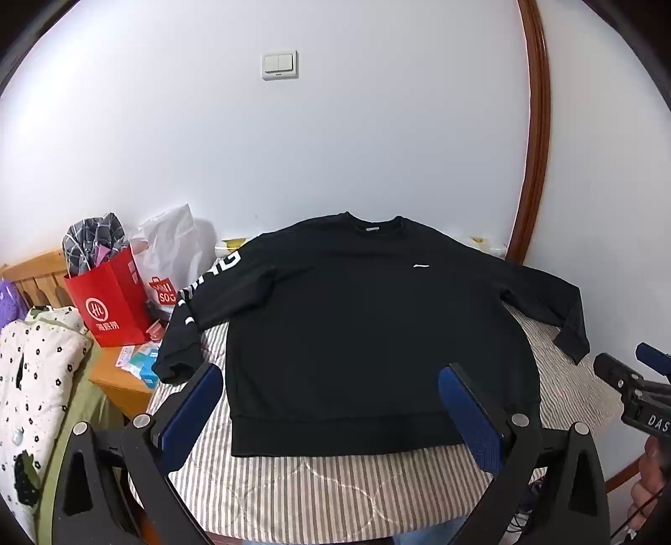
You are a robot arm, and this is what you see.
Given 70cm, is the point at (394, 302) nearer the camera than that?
Yes
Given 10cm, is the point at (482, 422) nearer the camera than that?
Yes
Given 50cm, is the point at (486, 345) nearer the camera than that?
Yes
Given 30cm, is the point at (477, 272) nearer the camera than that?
No
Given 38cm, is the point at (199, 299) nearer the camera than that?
No
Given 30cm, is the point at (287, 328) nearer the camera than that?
No
